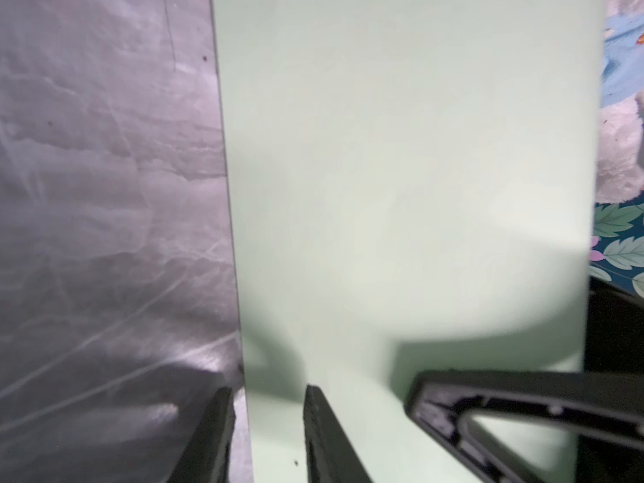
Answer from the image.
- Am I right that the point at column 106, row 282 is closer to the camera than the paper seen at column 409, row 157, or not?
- Yep
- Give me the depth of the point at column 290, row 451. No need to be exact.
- 10 centimetres
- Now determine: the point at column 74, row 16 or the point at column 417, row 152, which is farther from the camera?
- The point at column 417, row 152
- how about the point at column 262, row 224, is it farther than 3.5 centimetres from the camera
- Yep
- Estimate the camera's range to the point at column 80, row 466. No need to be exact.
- 6 centimetres
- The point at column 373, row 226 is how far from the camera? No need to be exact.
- 9 centimetres
